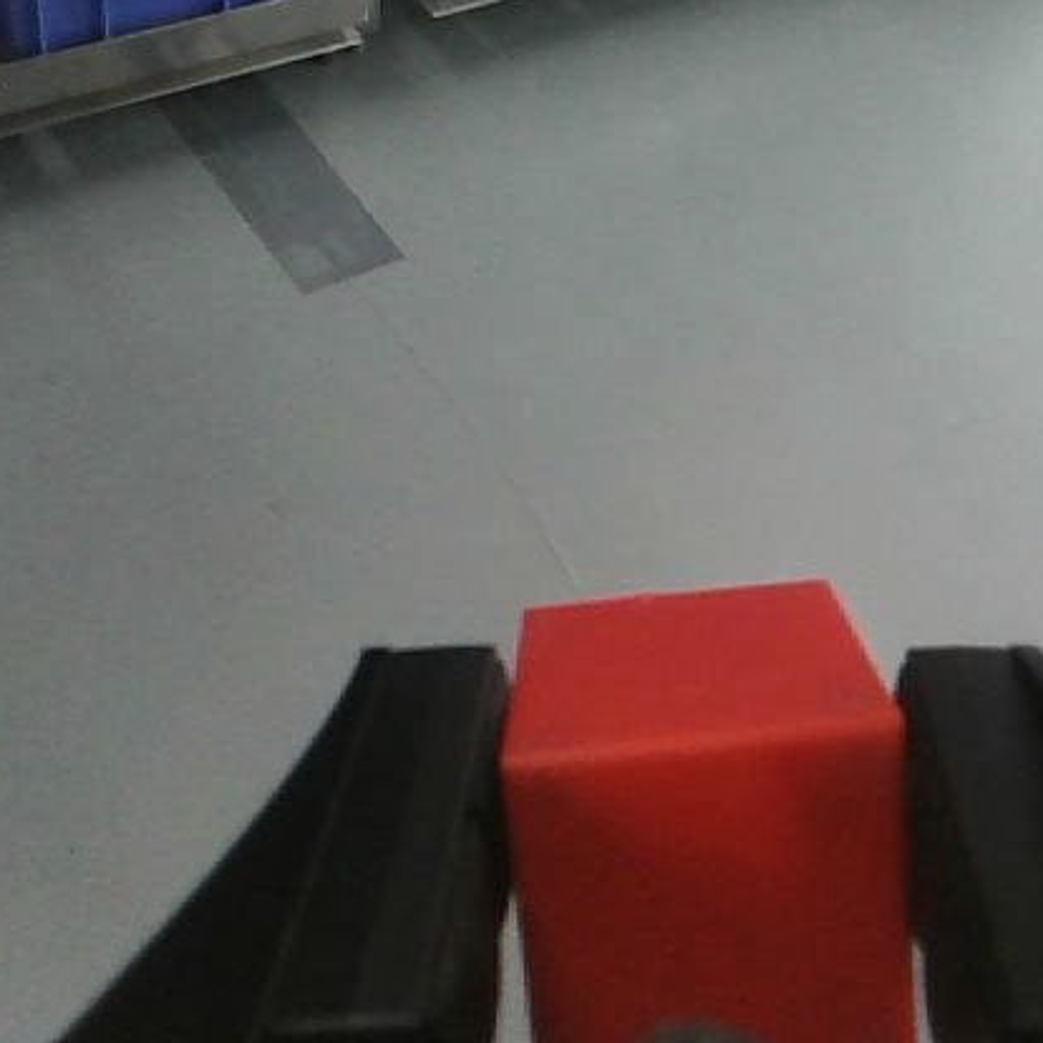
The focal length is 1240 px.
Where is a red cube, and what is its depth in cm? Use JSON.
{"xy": [704, 804], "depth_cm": 10.8}
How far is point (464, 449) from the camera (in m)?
1.346
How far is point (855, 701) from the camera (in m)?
0.113
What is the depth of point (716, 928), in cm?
11.1
